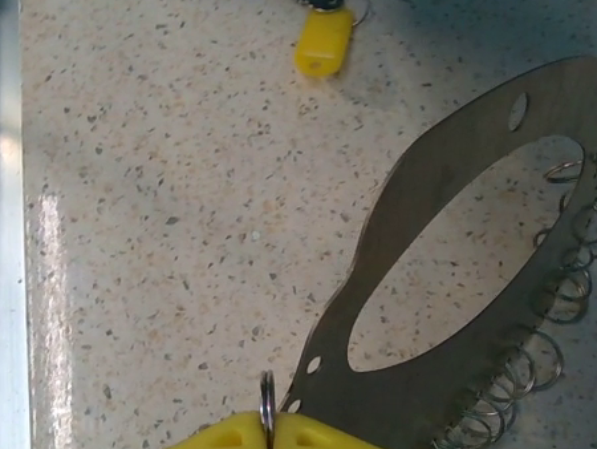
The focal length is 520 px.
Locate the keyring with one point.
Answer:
(409, 389)

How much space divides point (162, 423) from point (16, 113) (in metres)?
0.155

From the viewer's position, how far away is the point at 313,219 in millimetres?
221

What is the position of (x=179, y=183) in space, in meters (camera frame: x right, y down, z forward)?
(-0.051, -0.017, 0.223)

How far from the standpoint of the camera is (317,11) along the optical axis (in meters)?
0.252

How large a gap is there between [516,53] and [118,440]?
0.802ft

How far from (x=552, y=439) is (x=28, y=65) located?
0.902 feet

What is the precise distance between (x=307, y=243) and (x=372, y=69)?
9.1 cm

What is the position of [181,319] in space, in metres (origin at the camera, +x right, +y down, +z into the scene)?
(-0.047, 0.038, 0.203)

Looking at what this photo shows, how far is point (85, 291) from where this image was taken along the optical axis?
204 mm

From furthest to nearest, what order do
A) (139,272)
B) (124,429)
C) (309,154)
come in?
(309,154)
(139,272)
(124,429)

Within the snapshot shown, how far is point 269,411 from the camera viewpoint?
88 mm

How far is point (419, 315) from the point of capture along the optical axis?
210 mm

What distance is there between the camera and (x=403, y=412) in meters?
0.167

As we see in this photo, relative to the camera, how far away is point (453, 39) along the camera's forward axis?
257 mm

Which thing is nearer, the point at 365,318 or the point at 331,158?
the point at 365,318

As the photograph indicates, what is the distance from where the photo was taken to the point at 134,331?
0.658 ft

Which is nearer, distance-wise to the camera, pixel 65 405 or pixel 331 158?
pixel 65 405
